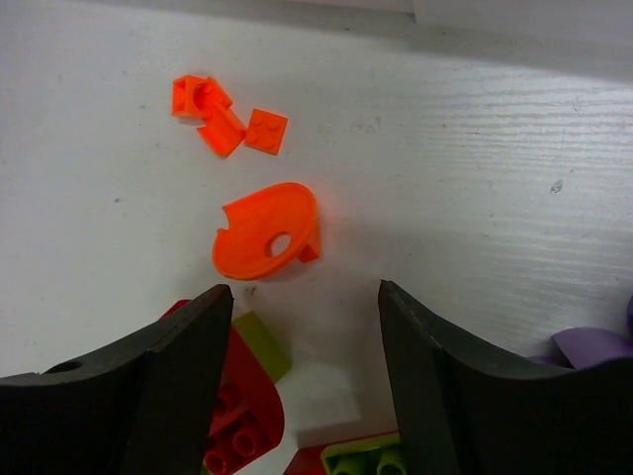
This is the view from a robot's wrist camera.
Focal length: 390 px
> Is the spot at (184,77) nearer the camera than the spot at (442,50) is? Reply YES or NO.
NO
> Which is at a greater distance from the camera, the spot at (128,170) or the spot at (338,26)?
The spot at (128,170)
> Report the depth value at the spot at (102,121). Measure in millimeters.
197 mm
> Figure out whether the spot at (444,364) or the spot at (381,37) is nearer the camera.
The spot at (444,364)
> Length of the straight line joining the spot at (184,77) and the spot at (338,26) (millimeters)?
68 mm
